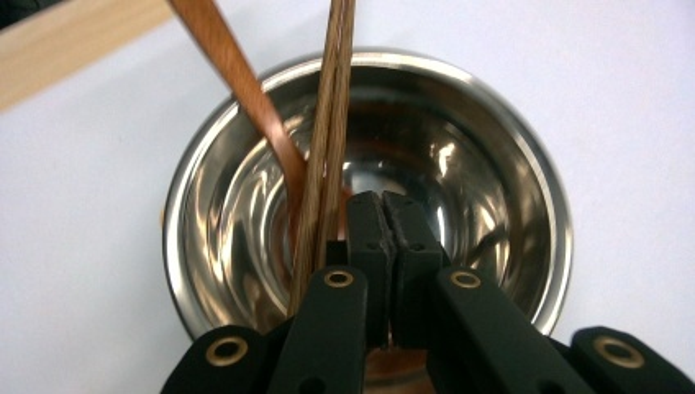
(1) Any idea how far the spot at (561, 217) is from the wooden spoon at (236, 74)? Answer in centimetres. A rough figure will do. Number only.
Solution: 12
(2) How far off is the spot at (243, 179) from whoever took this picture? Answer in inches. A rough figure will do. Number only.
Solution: 6
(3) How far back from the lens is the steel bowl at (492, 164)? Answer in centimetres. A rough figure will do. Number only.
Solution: 14
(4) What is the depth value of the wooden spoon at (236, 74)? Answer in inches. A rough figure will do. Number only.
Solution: 5
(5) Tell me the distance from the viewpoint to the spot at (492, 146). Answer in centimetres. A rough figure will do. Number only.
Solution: 14
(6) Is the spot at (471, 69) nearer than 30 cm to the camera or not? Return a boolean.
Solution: True
